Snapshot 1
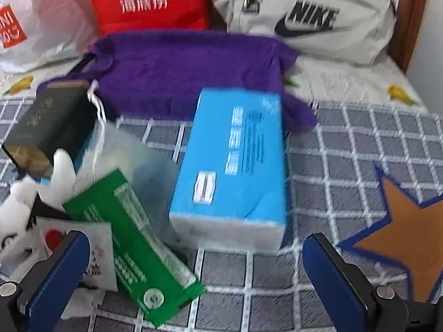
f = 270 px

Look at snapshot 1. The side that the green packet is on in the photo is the left.
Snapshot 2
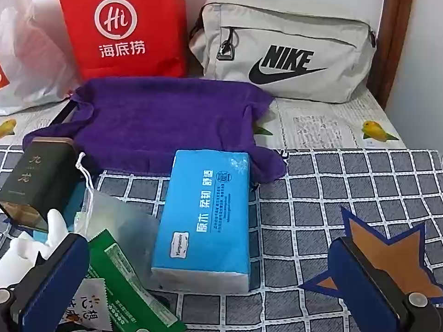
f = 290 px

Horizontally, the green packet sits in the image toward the left.
